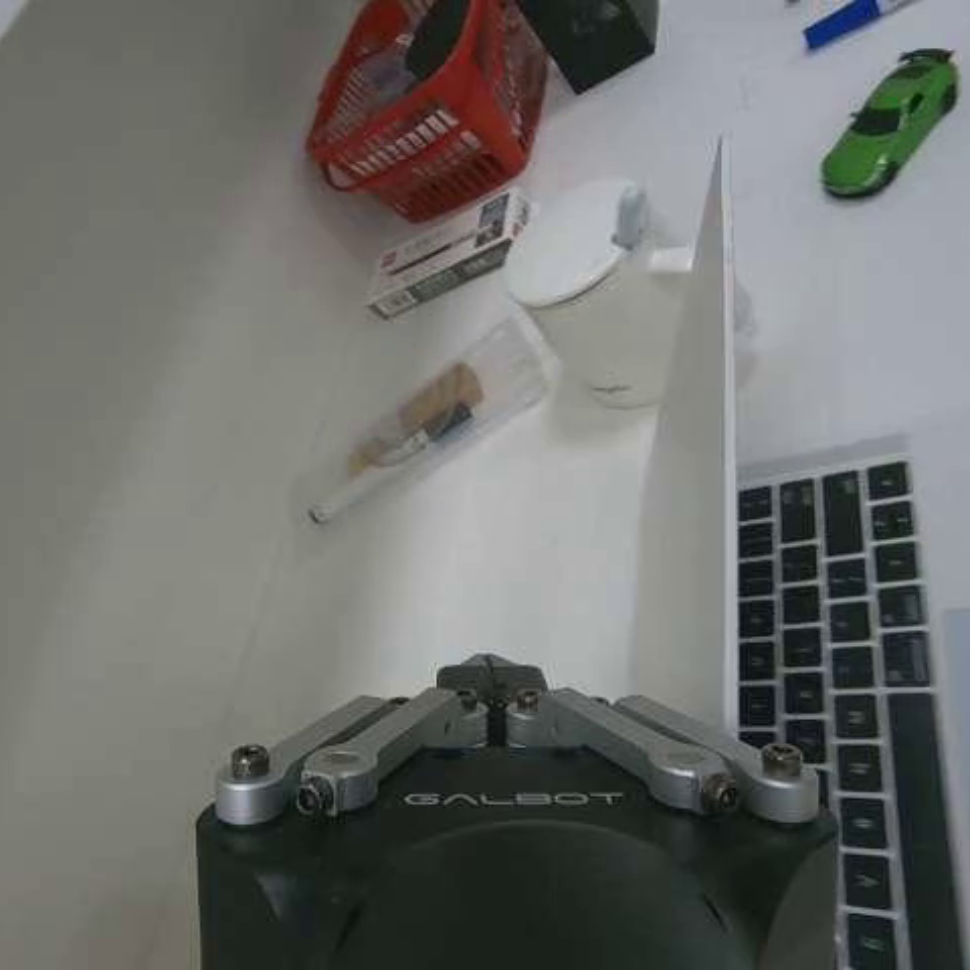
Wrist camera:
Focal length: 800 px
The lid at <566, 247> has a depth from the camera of 40cm.
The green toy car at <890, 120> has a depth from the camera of 41cm.
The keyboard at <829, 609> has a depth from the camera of 32cm.
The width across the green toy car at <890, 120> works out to 4cm.
